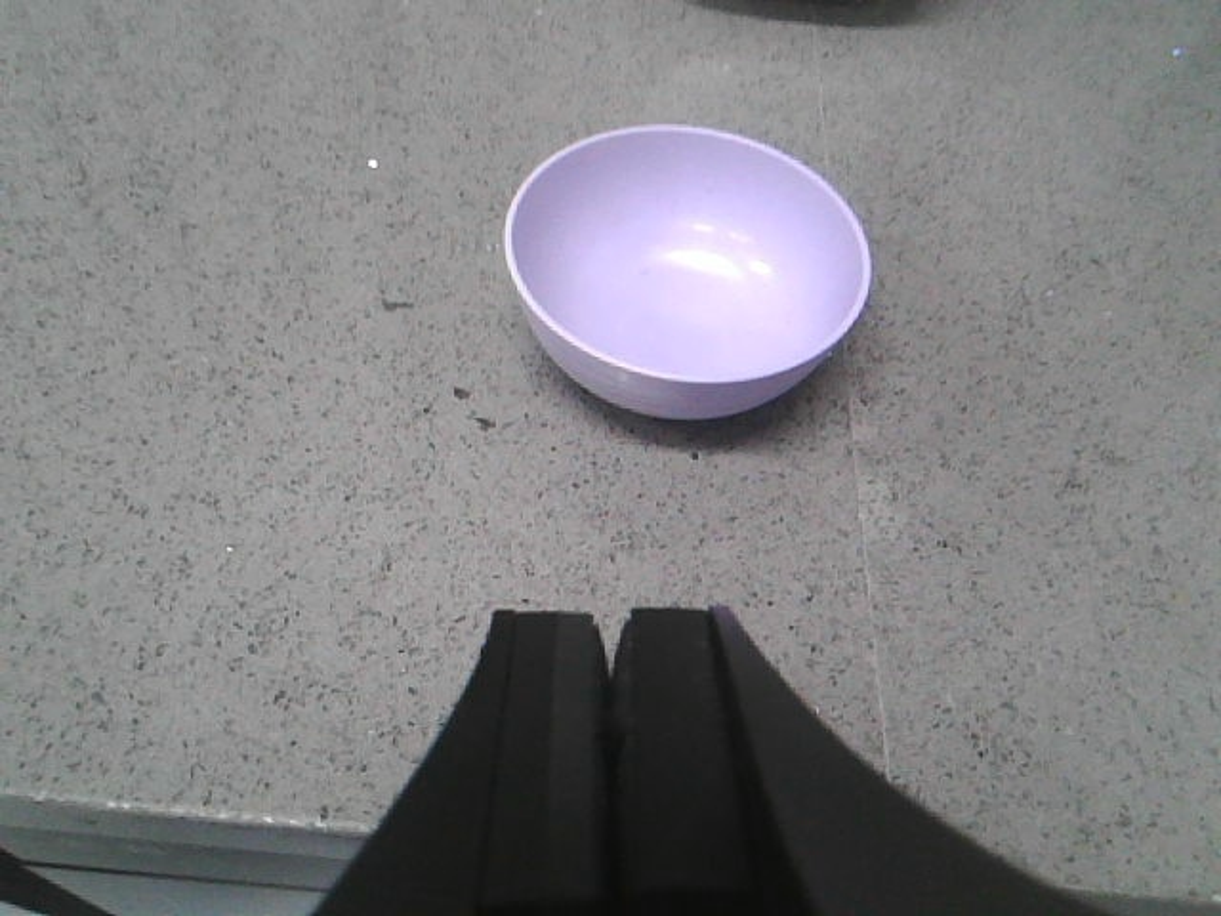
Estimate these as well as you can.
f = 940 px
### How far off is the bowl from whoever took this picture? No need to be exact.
40 centimetres

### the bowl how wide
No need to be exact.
13 centimetres

